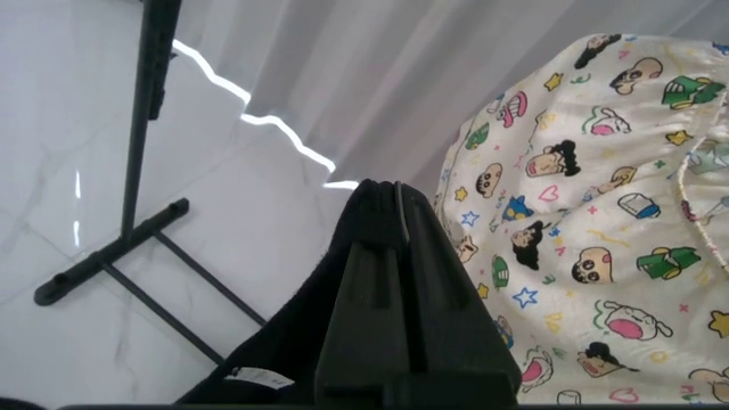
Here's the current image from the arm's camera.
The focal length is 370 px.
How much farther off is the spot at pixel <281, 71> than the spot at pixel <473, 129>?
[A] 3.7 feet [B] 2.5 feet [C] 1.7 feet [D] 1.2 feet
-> [B]
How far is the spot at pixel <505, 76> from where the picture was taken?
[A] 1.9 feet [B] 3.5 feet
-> [B]
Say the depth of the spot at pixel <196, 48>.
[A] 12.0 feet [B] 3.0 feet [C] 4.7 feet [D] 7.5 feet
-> [C]
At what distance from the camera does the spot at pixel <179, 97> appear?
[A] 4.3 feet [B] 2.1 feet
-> [A]
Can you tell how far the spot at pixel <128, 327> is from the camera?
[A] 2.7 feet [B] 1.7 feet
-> [A]
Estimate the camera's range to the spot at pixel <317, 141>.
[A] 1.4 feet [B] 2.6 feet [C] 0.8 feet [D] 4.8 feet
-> [D]
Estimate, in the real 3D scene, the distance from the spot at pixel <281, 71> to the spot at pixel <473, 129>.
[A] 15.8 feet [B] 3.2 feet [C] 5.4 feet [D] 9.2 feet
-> [B]
